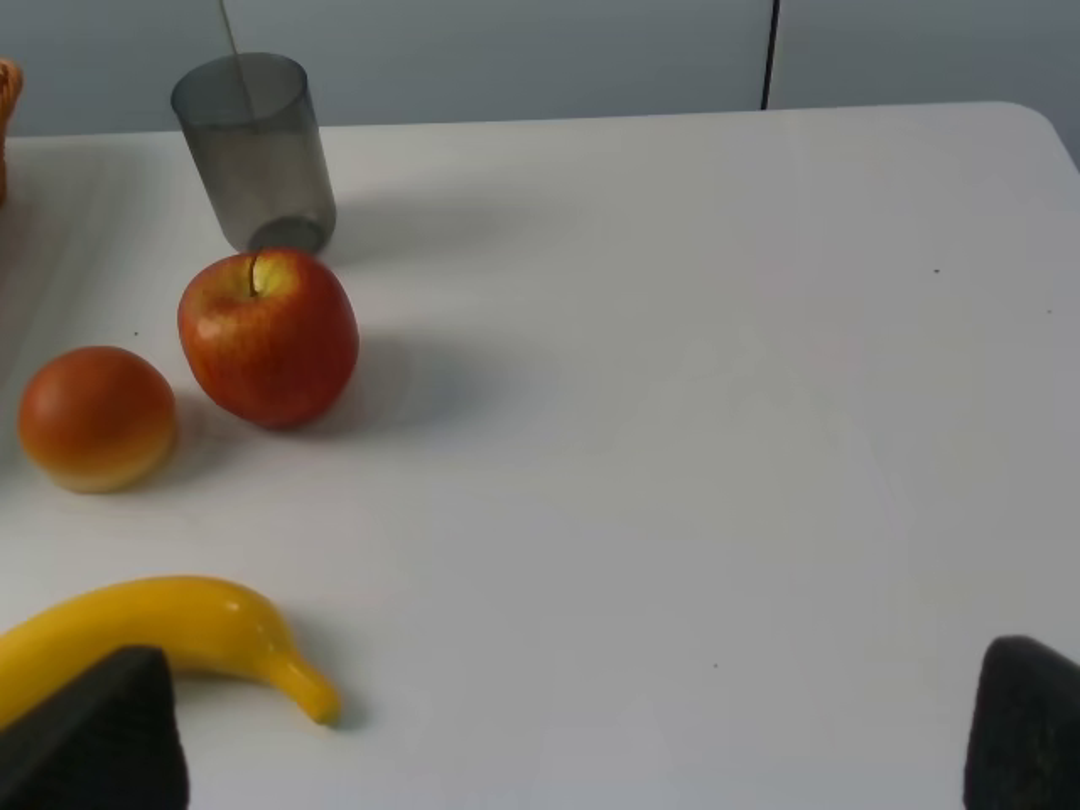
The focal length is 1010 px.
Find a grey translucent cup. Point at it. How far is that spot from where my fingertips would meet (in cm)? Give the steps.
Where the fingertips would meet: pixel (575, 672), depth ≈ 12.0 cm
Grey translucent cup: pixel (259, 152), depth ≈ 52.1 cm
Forward = object depth - fingertip depth = 52.1 - 12.0 = 40.1 cm
Right of the fingertips ≈ -14.6 cm
Down from the fingertips ≈ -16.3 cm
Straight-line distance = √(forward² + right² + down²) = √(40.1² + (-14.6)² + (-16.3)²) = 45.7 cm
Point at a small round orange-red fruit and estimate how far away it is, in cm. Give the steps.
Position in the image: (95, 417)
Edges: (44, 365), (151, 473)
Size in pixels = √((151 - 44)² + (473 - 365)²) = 152 px
Actual size ≈ 6.4 cm
Distance = focal length · actual size / size in pixels = 1010 · 6.4 / 152 = 42.5 cm
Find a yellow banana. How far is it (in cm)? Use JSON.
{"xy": [161, 633], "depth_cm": 37.6}
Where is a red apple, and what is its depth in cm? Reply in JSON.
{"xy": [267, 334], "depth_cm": 43.9}
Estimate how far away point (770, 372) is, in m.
0.496
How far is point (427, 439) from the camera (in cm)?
47.9
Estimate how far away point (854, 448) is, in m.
0.462
